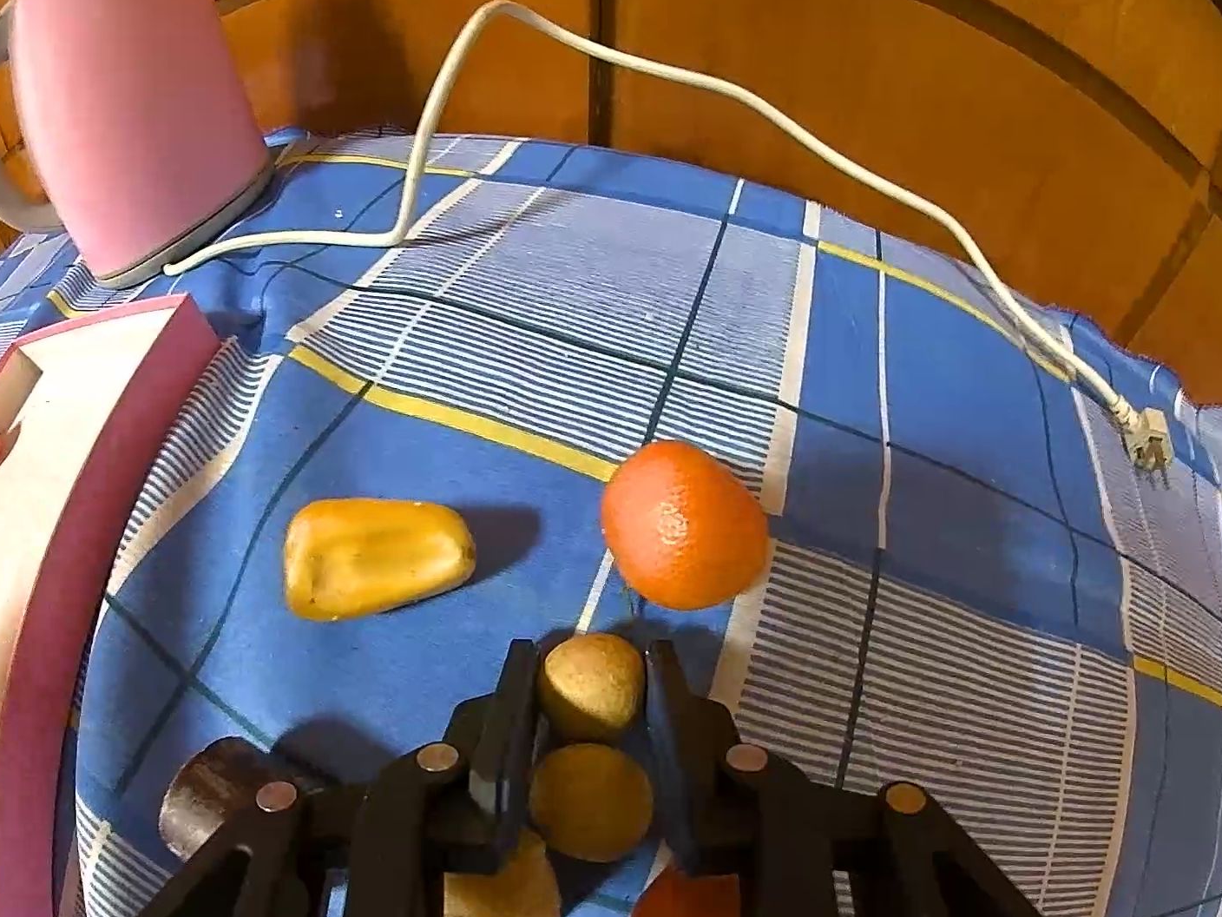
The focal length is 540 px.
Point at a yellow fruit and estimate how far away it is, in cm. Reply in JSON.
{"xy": [352, 556], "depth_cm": 11.2}
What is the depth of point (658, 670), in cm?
10.5
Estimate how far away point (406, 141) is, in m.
0.262
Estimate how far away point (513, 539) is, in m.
0.142
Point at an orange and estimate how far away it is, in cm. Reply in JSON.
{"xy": [686, 536], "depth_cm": 11.2}
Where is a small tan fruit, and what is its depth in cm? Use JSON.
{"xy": [589, 794], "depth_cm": 9.5}
